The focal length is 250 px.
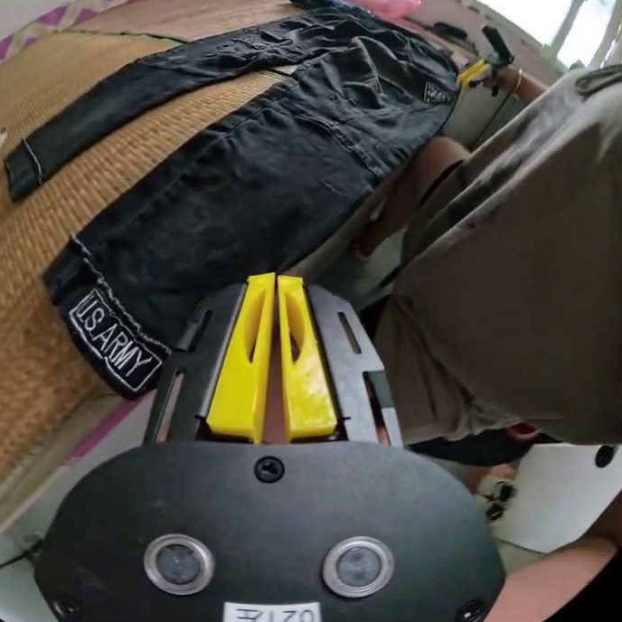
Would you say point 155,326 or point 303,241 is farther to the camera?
point 303,241

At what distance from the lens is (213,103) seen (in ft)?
0.845

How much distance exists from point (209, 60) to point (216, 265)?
438mm

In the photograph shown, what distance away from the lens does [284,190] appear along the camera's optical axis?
0.229m

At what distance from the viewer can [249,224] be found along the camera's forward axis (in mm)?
213

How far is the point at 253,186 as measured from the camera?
224 mm

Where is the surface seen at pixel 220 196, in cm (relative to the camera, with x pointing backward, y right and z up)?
(-21.4, -8.5, 10.7)

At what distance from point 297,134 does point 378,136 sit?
114 mm

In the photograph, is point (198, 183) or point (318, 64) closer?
point (198, 183)

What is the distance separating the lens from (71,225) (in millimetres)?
176

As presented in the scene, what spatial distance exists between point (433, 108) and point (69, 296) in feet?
2.166

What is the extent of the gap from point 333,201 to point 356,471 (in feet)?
0.783

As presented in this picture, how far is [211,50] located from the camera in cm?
30.9

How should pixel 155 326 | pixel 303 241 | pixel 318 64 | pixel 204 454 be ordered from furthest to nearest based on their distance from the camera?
pixel 318 64 → pixel 303 241 → pixel 155 326 → pixel 204 454

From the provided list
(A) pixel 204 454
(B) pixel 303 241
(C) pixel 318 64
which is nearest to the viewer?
(A) pixel 204 454

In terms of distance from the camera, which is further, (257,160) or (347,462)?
(257,160)

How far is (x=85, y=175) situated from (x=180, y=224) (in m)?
0.166

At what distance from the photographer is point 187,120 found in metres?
0.240

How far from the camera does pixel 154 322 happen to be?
0.562 ft

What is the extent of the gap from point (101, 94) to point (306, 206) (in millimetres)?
426

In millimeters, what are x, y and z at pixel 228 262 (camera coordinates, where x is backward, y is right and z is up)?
(-200, -68, 39)

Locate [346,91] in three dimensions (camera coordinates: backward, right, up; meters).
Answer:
(-0.312, 0.070, 0.345)

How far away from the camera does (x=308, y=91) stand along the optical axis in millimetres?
291
